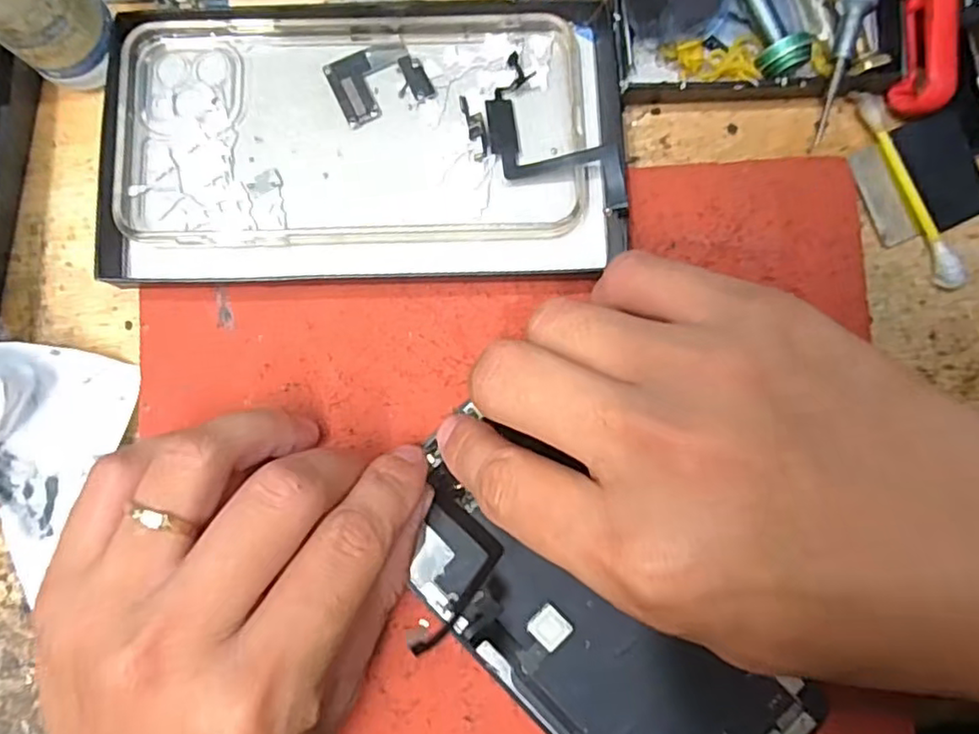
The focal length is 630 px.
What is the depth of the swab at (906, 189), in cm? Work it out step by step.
Endpoints: (866, 93), (956, 290)
Actual span: about 7.6 cm
Apparent span = sqrt((956 - 866)^2 + (290 - 93)^2) = 217 px
Distance from the camera = focal length * actual span / apparent span = 630 * 7.6 / 217 = 22.1 cm
